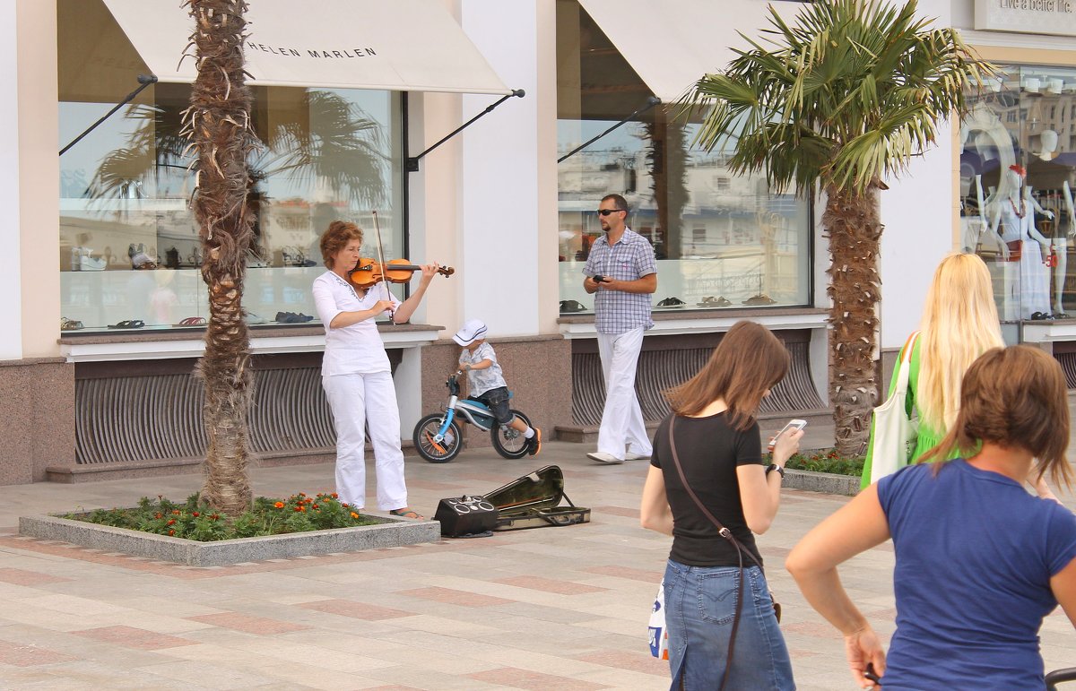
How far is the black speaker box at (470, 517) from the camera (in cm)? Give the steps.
Endpoints: (433, 519), (498, 513)
True size ≈ 39.8 cm
Size in pixels = √((498 - 433)² + (519 - 513)²) = 65 px
Focal length ≈ 1540 px
Depth = focal length × true size / size in pixels = 1540 × 39.8 / 65 = 943.0 cm
